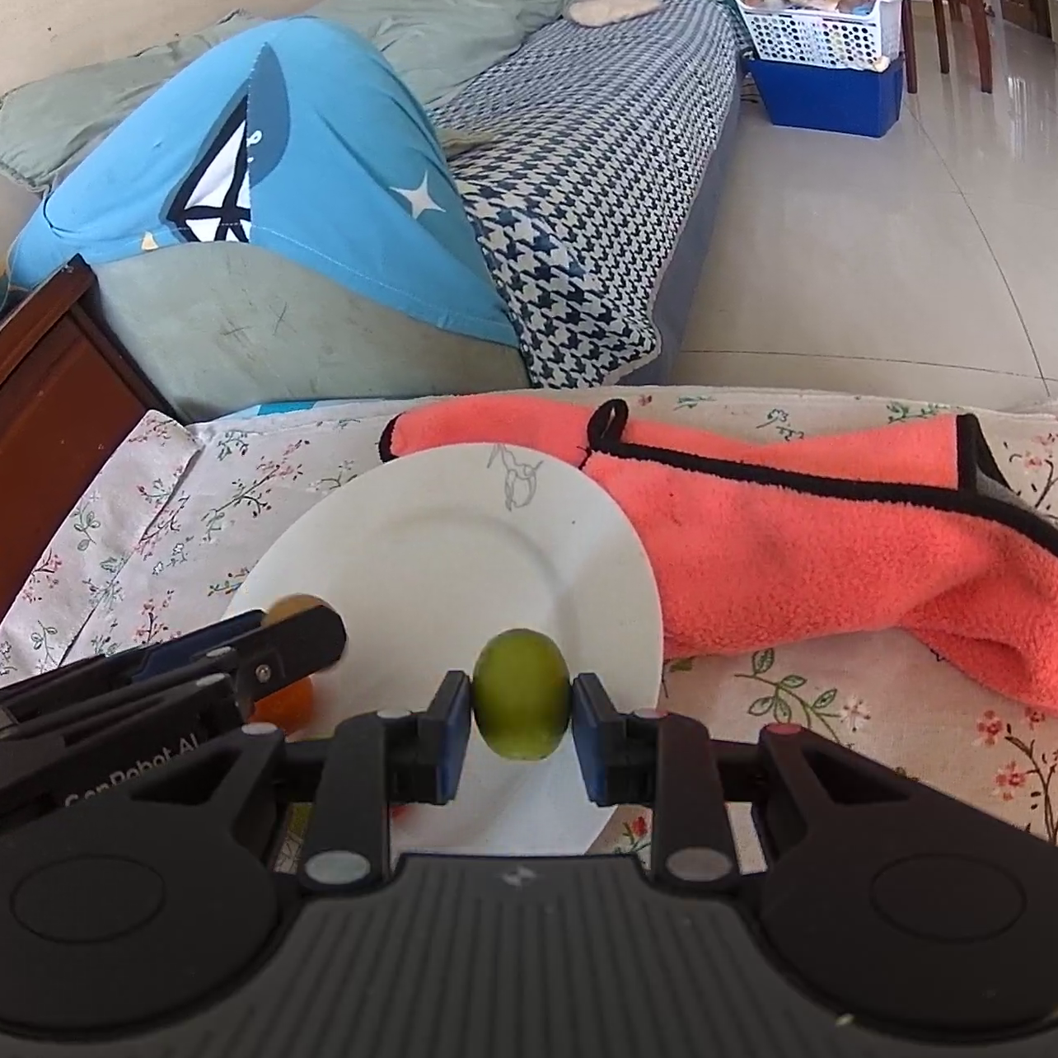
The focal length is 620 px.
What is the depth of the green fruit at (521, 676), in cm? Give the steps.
Real span: about 3.1 cm
Edges: (521, 629), (521, 760)
Span in the image = 760 - 629 = 131 px
Distance from the camera = focal length * real span / span in the image = 620 * 3.1 / 131 = 14.7 cm
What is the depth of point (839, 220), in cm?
90.3
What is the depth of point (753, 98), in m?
1.356
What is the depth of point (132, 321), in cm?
39.8
